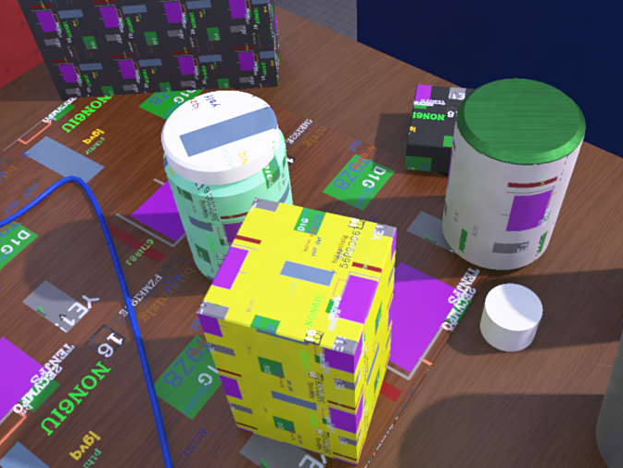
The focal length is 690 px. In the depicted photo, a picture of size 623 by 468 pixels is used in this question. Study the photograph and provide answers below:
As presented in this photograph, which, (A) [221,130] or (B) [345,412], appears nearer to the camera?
(B) [345,412]

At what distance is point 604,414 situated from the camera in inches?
14.63

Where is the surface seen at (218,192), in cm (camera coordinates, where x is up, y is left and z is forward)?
(2.4, 5.4, 39.8)

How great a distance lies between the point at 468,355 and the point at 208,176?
0.198 metres

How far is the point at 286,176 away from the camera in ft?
1.407

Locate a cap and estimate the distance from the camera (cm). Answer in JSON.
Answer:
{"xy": [511, 317], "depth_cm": 42.3}

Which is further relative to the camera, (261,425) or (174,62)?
(174,62)

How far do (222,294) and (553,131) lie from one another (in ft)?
0.709

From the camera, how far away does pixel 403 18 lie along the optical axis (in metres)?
1.011

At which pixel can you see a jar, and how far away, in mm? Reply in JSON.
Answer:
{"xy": [222, 168], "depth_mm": 386}

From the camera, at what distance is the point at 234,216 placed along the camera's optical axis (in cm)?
41.3

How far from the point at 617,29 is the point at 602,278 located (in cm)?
45.6

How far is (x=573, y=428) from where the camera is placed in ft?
1.324

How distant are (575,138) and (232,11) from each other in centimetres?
29.5

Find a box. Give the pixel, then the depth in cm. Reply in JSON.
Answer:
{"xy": [303, 325], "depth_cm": 30.4}

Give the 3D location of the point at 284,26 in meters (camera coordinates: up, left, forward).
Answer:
(0.203, 0.027, 0.673)

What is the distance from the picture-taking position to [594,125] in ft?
2.983

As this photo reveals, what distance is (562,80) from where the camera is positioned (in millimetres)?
898

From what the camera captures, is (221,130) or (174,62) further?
(174,62)

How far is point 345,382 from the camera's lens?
316mm
